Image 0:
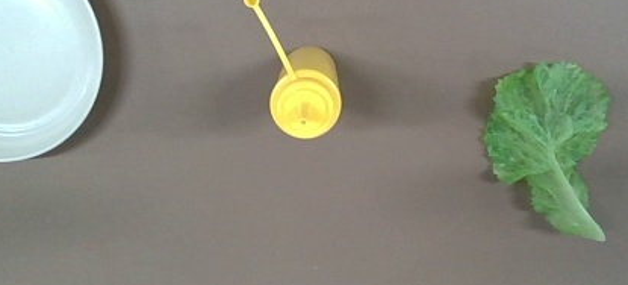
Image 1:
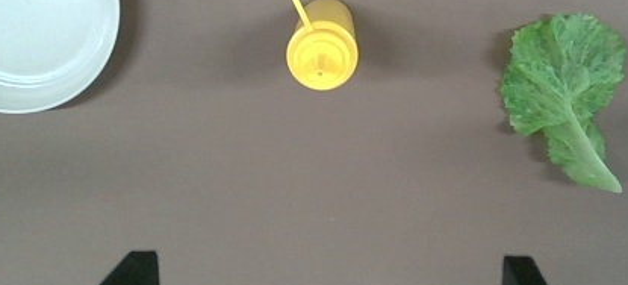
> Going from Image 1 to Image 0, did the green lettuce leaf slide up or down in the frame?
down
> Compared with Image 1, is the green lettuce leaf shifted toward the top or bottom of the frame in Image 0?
bottom
